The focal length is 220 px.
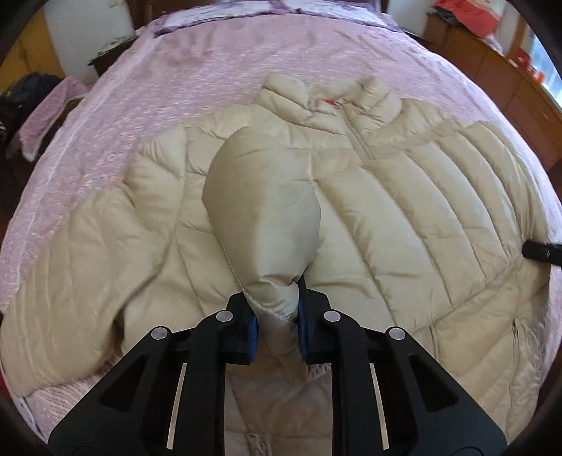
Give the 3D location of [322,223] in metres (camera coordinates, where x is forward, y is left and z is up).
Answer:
(0.164, -0.034, 0.003)

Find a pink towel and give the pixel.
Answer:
(46, 112)

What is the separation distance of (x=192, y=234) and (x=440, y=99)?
60.1cm

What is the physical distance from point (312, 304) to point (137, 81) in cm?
61.9

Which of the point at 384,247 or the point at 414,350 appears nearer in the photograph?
the point at 414,350

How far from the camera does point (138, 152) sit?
207mm

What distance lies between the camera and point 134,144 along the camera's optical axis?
0.237m

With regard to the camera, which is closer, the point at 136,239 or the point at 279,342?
the point at 279,342

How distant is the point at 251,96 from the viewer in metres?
0.281

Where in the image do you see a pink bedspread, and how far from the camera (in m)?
(218, 63), 0.357 m

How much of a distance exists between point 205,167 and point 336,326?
0.177m

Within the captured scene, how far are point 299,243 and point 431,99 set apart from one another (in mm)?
513

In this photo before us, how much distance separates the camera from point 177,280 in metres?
0.143

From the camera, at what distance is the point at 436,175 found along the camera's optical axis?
183mm

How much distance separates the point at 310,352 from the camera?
0.208 ft

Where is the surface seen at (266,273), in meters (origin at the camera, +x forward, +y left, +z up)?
(0.083, 0.004, -0.018)

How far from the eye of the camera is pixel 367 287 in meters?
0.140

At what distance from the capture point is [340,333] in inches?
2.57

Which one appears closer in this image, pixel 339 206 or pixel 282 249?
pixel 282 249

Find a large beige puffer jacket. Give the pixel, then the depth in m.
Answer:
[404,182], 0.177 m
